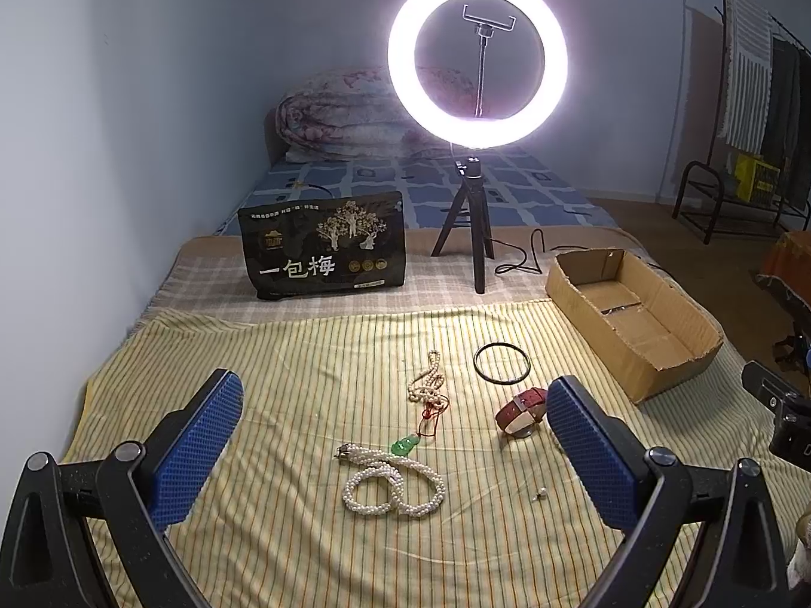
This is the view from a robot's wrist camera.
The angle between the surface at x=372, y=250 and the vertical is 14 deg.
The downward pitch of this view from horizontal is 38 deg.
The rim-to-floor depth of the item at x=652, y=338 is 57 millimeters.
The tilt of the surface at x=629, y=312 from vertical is 89 deg.
